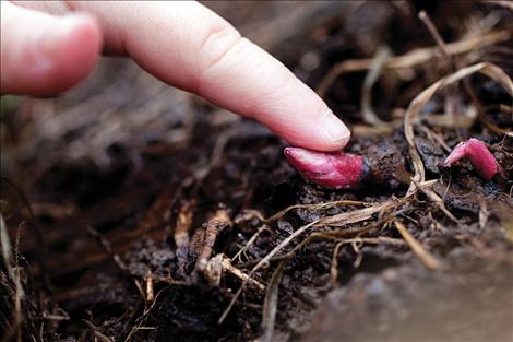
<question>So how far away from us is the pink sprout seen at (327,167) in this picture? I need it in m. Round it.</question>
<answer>0.22</answer>
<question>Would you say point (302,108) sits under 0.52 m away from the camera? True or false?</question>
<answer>true</answer>
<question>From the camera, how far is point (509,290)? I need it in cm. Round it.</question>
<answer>17</answer>
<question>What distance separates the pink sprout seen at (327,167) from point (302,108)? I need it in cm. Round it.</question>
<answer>2</answer>
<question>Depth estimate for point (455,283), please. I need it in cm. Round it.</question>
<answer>17</answer>
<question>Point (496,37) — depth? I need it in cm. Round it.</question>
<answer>28</answer>
